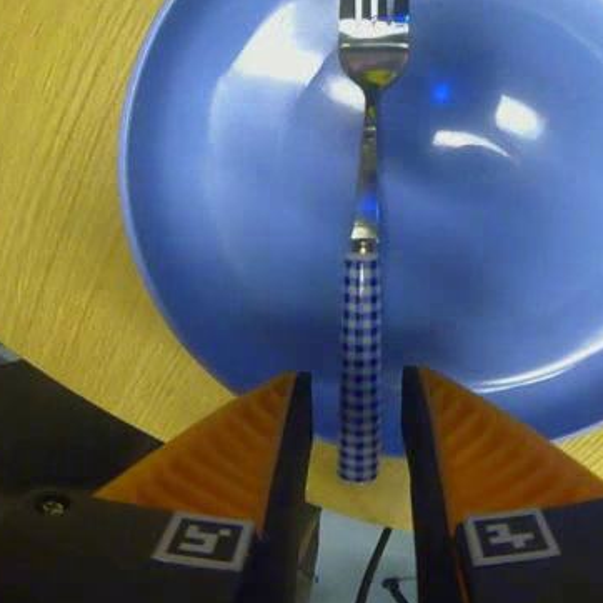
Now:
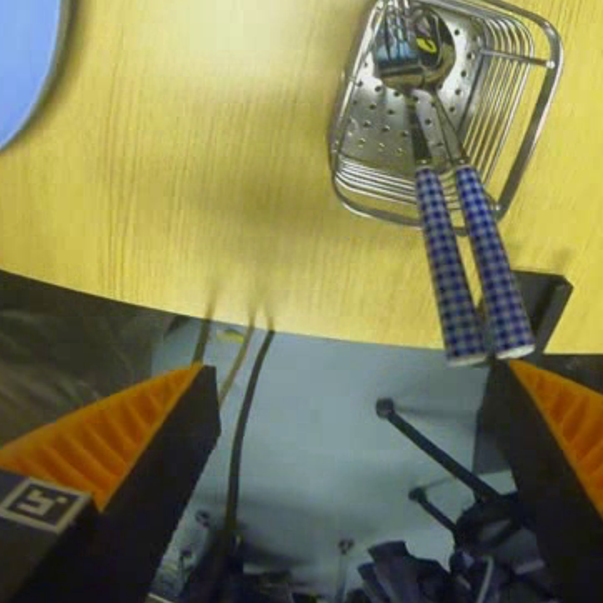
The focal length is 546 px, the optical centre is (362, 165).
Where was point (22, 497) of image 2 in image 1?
on the gripper
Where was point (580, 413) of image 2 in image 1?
on the gripper
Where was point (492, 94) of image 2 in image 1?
out of view
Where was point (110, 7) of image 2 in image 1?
out of view
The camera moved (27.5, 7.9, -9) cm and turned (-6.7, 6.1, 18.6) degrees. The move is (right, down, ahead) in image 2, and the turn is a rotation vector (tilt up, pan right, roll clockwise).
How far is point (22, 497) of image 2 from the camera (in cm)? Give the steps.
In image 1: it moves with the camera, so can't triangulate
Depth ≈ 6.2 cm
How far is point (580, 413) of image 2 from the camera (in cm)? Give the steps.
In image 1: it moves with the camera, so can't triangulate
Depth ≈ 10.9 cm
